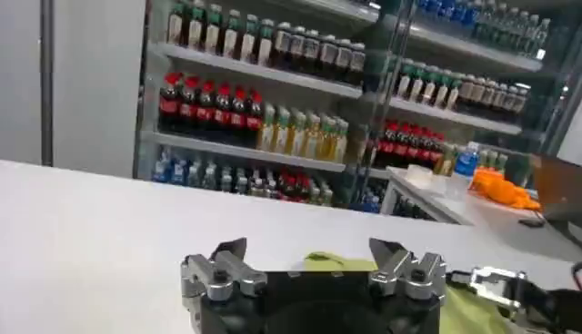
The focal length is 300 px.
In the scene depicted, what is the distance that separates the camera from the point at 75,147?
1771 millimetres

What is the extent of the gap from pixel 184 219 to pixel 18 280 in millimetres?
226

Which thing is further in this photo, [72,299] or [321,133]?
[321,133]

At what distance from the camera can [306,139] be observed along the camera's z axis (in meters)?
1.41

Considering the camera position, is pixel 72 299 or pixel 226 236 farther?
pixel 226 236

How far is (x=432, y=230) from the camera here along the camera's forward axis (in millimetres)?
713

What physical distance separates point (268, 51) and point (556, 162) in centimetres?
108.0

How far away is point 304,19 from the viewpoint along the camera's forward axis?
4.918 ft

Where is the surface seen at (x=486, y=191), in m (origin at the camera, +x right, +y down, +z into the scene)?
(0.757, 0.078, 1.158)

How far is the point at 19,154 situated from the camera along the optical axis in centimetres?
172.4

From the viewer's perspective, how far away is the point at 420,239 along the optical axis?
65.1cm

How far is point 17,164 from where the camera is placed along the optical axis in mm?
573

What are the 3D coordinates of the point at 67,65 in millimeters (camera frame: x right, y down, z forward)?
(-1241, -583, 1646)

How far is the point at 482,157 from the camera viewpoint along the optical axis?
65.10 inches

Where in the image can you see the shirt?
(332, 264)

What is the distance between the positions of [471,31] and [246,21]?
3.691ft

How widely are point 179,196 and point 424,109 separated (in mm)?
1307

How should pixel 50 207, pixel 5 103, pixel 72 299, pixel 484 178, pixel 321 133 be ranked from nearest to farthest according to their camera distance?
pixel 72 299, pixel 50 207, pixel 484 178, pixel 321 133, pixel 5 103
